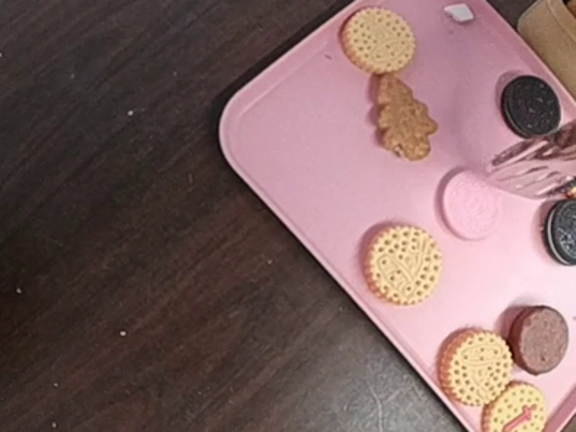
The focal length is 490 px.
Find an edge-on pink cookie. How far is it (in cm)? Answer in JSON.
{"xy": [469, 199], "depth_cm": 29.0}
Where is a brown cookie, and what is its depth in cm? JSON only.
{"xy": [538, 339], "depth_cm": 26.9}
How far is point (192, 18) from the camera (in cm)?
30.1
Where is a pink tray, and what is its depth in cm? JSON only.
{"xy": [296, 129], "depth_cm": 29.2}
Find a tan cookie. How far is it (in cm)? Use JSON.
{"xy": [405, 257], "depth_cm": 27.7}
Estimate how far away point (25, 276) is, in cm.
28.5
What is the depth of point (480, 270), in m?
0.287
